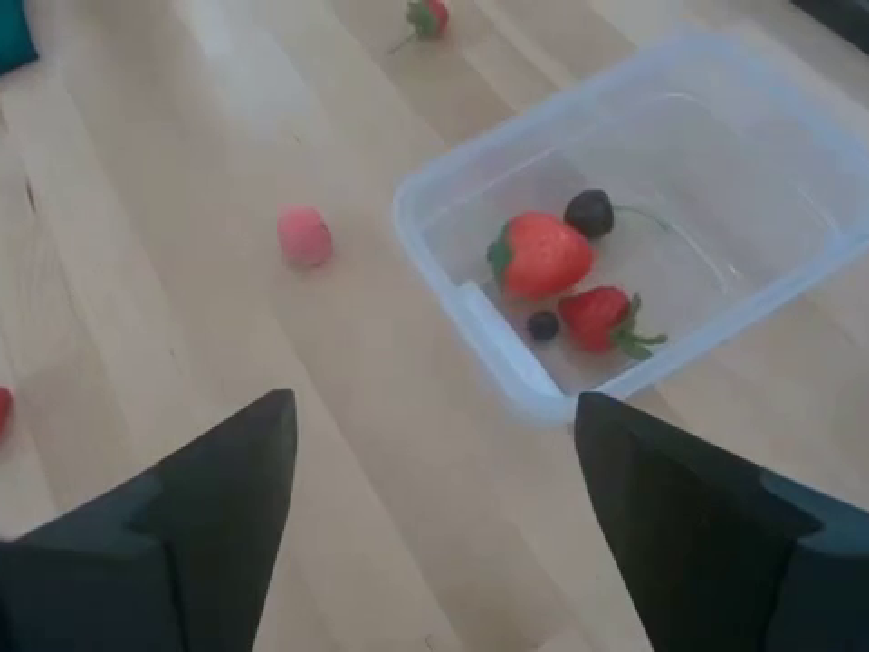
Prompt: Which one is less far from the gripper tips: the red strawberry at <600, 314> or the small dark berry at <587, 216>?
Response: red strawberry

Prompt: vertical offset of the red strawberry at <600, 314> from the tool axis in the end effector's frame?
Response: 4.0 cm down

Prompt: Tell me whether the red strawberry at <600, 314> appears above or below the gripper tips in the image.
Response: above

